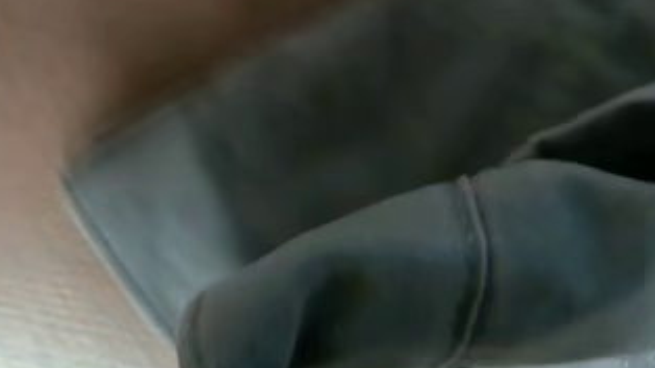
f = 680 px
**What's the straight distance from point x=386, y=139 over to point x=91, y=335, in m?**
About 0.105 m apart.

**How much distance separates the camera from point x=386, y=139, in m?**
Point x=386, y=139 sits about 0.212 m away.

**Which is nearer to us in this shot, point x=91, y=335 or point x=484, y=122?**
Point x=91, y=335.

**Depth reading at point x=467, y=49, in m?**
0.219 m or so.

